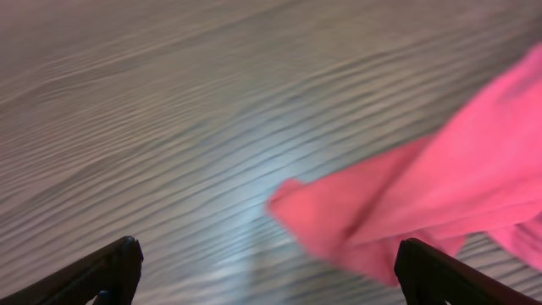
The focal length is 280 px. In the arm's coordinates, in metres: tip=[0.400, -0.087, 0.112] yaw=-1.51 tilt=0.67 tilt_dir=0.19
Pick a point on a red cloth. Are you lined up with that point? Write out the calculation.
Red cloth: at (450, 186)
Spot straight below the gripper: (284, 232)
Gap right in the picture ≈ 0.125 m
Gap up in the picture ≈ 0.034 m
Picture right, in the arm's axes = (cos(yaw), sin(yaw)) = (cos(-1.51), sin(-1.51)) = (0.061, -0.998)
Picture up, in the arm's axes = (-sin(yaw), cos(yaw)) = (0.998, 0.061)
Move = gap right × picture right + gap up × picture up = 0.125 × (0.061, -0.998) + 0.034 × (0.998, 0.061) = (0.042, -0.123) m
Target = tip + move = (0.400, -0.087) + (0.042, -0.123) = (0.442, -0.210) m
Distance to move = √(0.042² + (-0.123)²) = 0.130 m
Lined up (within 0.02 m)? 0.130 ≥ 0.02, so no
